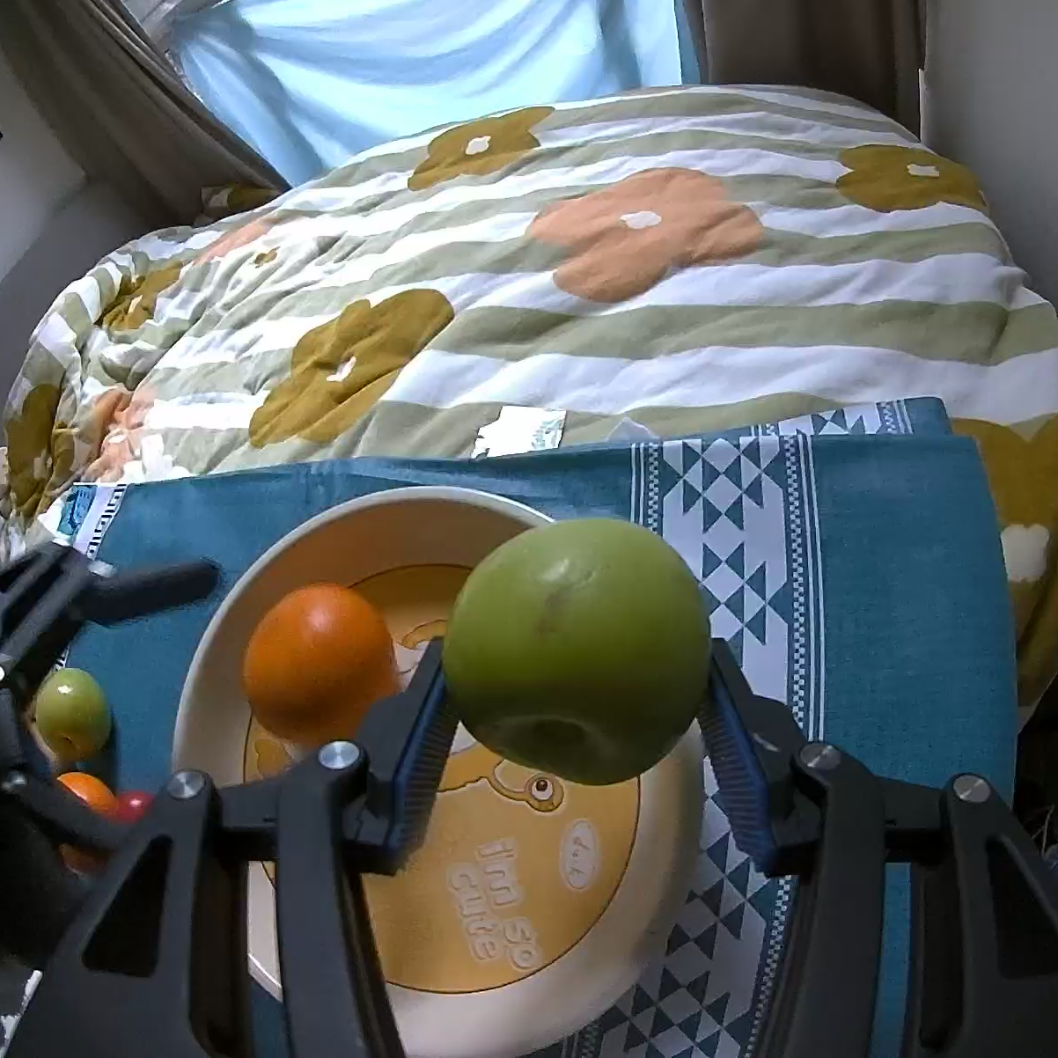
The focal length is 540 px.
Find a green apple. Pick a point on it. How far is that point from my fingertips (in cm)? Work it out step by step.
Where the fingertips would meet: at (578, 663), depth: about 12.9 cm
Green apple: at (575, 658), depth: about 8.5 cm
Forward = object depth - fingertip depth = 8.5 - 12.9 = -4.4 cm
Right of the fingertips: about -0.1 cm
Down from the fingertips: about -1.3 cm
Total distance = sqrt(forward^2 + right^2 + down^2) = sqrt((-4.4)^2 + (-0.1)^2 + (-1.3)^2) = 4.6 cm
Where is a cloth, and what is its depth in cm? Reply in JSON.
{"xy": [844, 559], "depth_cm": 17.0}
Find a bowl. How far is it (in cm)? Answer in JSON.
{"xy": [540, 892], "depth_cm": 14.0}
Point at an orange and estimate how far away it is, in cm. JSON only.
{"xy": [320, 658], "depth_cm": 14.7}
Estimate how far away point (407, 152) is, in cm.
87.9
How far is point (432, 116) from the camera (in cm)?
108.6
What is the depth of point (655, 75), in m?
0.98
